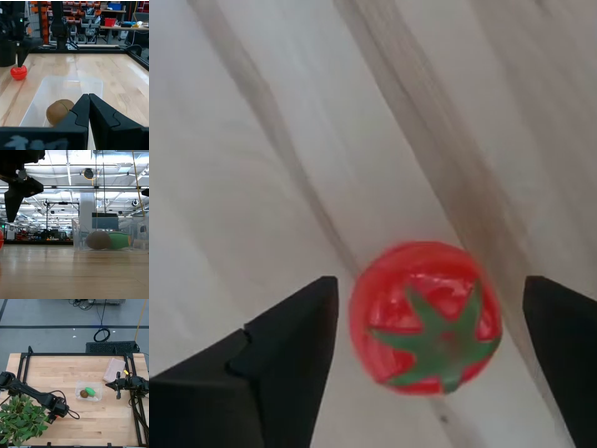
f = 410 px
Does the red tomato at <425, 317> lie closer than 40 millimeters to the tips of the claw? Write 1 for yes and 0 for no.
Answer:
1
